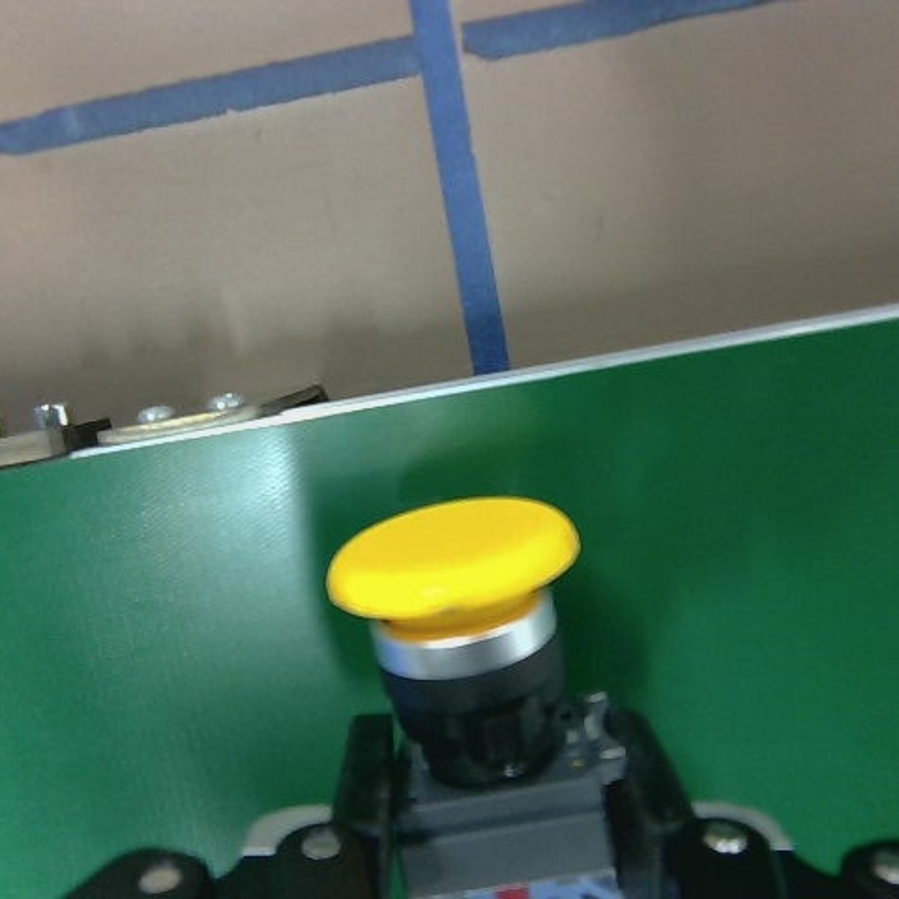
**What's the distance from the claw tips to the yellow button in cm? No need to be exact. Just the number.**
5

